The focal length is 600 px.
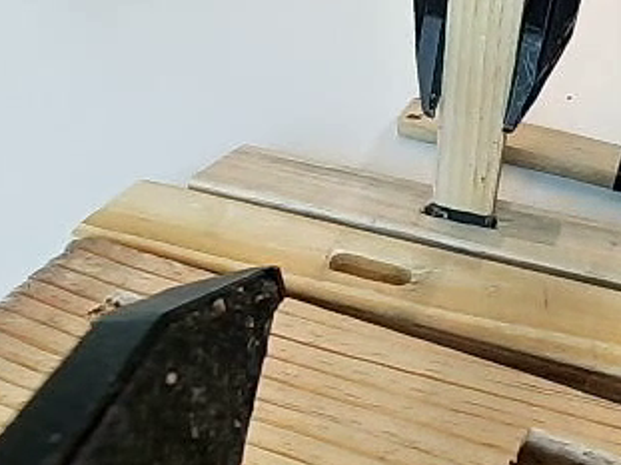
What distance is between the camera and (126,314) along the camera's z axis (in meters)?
0.08

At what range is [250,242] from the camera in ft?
0.81

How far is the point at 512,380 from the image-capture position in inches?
7.32

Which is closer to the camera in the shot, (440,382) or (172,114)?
(440,382)

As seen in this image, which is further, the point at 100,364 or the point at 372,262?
the point at 372,262

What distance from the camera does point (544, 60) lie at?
19.8cm

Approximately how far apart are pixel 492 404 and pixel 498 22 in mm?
124

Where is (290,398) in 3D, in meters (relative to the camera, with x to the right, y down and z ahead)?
(-0.006, 0.051, 0.191)

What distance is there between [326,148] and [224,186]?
7.4cm

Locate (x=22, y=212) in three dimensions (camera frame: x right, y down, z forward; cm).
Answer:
(-12.6, -0.9, 31.4)

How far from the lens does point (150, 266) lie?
0.24m

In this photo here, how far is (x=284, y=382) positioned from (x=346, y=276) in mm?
49

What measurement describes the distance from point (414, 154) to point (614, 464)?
0.19 m

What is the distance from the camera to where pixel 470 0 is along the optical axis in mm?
191

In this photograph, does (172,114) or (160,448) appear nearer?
(160,448)

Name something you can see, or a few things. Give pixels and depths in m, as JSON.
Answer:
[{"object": "short crossbar", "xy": [476, 64], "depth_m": 0.203}]

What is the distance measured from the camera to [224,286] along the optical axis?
0.09 meters

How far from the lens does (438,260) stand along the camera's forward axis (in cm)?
22.8
